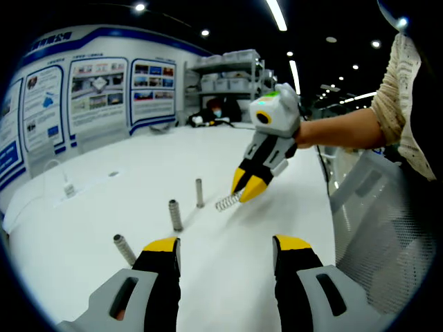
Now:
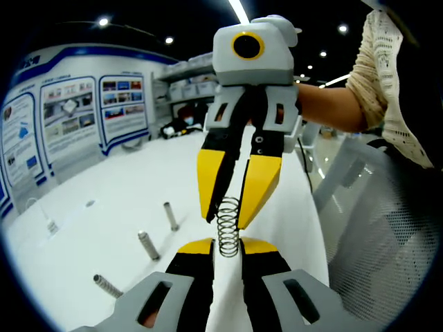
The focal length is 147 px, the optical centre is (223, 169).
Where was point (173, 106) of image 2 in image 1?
[203, 97]
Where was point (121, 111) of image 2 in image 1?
[151, 94]
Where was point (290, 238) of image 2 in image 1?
[304, 231]
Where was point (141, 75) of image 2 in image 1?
[174, 62]
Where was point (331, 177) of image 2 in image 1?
[346, 186]
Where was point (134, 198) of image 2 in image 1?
[161, 174]
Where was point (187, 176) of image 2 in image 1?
[215, 163]
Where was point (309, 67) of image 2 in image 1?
[340, 78]
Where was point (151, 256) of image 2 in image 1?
[174, 227]
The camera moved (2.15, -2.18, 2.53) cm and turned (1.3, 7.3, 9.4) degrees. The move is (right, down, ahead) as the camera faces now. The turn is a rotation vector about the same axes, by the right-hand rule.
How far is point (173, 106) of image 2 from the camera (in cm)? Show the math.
Same point in image 1: (203, 97)
Lens distortion: too large to triangulate
Estimated depth: about 295.5 cm
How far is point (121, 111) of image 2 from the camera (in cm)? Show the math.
Same point in image 1: (151, 94)
Lens distortion: too large to triangulate
Estimated depth: about 178.3 cm
